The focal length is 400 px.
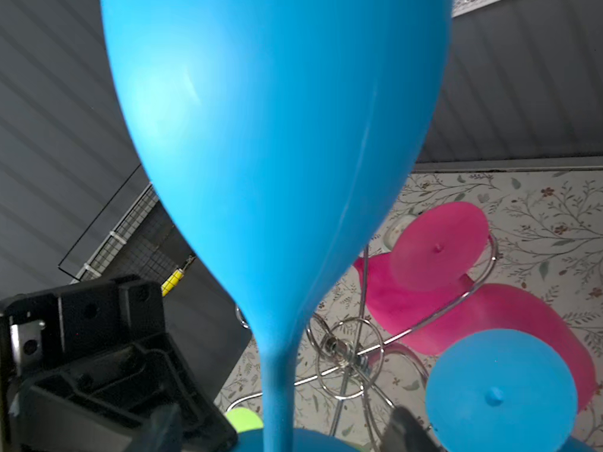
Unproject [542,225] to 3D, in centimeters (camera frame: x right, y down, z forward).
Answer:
(36.5, -0.3, 63.0)

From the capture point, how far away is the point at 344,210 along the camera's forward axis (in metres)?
0.079

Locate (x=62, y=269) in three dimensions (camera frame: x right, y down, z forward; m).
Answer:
(-0.457, 0.076, 0.744)

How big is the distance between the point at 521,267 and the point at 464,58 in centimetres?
31.8

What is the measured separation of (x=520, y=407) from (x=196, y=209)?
8.14 inches

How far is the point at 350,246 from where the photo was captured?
8.5 cm

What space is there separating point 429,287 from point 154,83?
247 millimetres

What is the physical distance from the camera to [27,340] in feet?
0.536

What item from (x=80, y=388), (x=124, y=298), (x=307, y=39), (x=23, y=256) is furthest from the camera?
(x=23, y=256)

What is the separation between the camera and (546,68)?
58.3 cm

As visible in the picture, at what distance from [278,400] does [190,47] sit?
0.079 m

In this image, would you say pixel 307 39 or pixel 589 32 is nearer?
pixel 307 39

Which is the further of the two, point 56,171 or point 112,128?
point 112,128

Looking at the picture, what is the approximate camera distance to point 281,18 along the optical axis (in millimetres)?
61

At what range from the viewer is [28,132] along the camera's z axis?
69.4 centimetres

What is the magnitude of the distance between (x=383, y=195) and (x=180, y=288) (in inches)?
34.16

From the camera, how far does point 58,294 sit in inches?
6.77

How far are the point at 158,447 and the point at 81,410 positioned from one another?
84 millimetres

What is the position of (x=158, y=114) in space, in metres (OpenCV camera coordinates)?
(-0.027, -0.020, 0.073)

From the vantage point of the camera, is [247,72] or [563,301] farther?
[563,301]

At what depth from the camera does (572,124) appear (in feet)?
2.097

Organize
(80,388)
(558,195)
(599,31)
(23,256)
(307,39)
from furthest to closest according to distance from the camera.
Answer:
(23,256) > (558,195) > (599,31) > (80,388) > (307,39)

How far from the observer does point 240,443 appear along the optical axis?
5.58 inches
